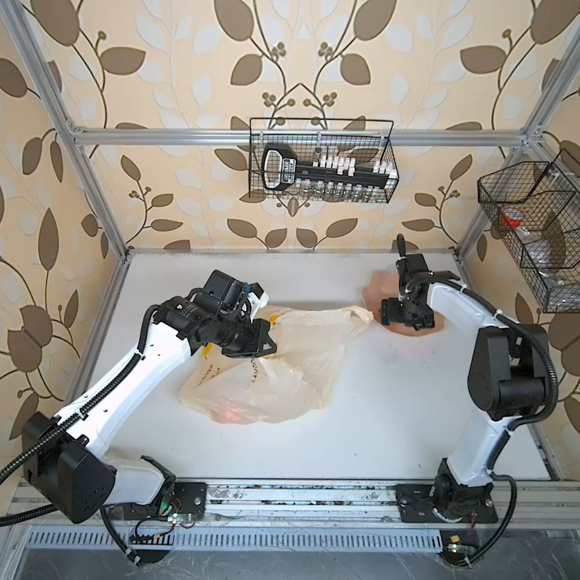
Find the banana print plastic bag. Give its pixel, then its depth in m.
(288, 383), 0.719 m
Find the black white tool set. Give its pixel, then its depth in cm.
(311, 176), 85.4 cm
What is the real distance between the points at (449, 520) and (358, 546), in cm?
19.3
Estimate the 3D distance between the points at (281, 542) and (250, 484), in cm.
12.3
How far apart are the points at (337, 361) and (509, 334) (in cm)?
44.8
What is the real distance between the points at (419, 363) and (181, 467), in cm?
66.0
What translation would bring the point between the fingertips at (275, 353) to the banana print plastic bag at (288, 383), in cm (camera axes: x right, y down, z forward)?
2.6, 5.8, -2.1
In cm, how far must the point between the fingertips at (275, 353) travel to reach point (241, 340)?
12.3
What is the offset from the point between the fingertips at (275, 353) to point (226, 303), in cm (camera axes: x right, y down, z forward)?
-8.6, -10.9, -13.5
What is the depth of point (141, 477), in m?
0.634
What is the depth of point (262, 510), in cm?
74.8
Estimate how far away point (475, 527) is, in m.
0.725
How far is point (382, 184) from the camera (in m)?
0.869
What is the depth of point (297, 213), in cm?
114.5
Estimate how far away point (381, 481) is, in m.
0.784
